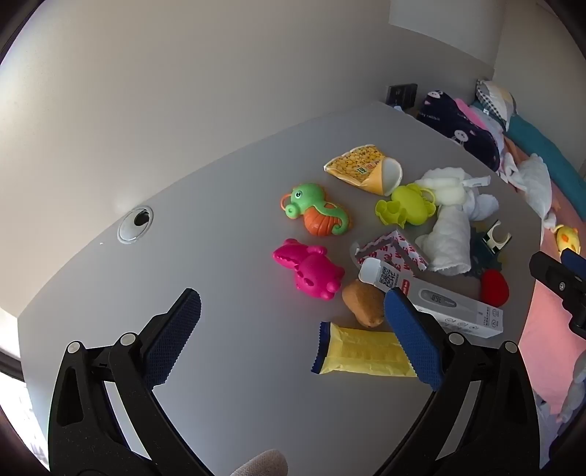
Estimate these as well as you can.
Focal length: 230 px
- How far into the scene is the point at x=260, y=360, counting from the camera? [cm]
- Approx. 17.1 cm.
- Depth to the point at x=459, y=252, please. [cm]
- Approx. 17.8 cm.
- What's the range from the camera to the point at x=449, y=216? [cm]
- Approx. 21.3 cm.
